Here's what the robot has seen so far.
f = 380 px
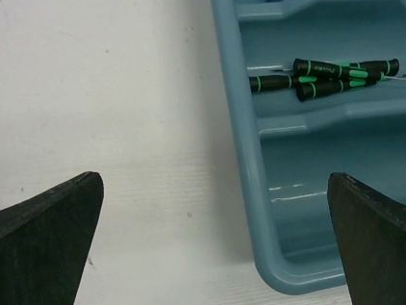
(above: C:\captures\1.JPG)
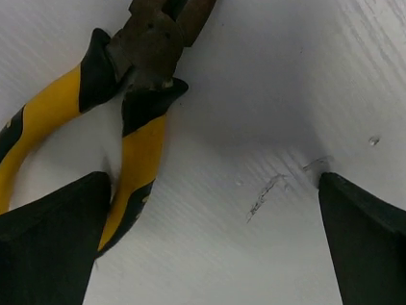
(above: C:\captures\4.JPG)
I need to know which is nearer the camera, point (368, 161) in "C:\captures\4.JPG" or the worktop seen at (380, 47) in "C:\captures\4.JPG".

The worktop seen at (380, 47) in "C:\captures\4.JPG"

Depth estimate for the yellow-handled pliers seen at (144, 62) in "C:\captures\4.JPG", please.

Approx. 11.6 cm

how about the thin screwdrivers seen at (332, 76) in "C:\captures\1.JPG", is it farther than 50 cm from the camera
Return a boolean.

False

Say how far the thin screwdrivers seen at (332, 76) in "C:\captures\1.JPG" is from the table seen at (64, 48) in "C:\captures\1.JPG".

Approx. 27.7 cm

